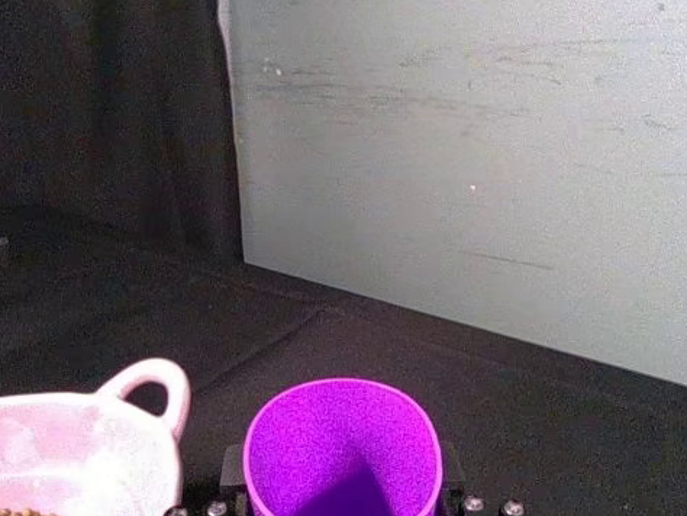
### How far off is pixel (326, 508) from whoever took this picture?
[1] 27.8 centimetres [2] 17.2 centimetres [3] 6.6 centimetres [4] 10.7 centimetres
[2] 17.2 centimetres

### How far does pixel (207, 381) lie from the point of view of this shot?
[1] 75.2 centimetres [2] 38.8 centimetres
[2] 38.8 centimetres

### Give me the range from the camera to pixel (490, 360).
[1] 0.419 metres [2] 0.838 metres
[1] 0.419 metres

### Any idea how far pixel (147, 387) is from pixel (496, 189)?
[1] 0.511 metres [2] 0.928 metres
[1] 0.511 metres

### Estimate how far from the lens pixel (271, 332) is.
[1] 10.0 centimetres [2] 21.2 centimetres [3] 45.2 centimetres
[3] 45.2 centimetres

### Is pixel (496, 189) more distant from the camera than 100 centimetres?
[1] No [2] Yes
[1] No

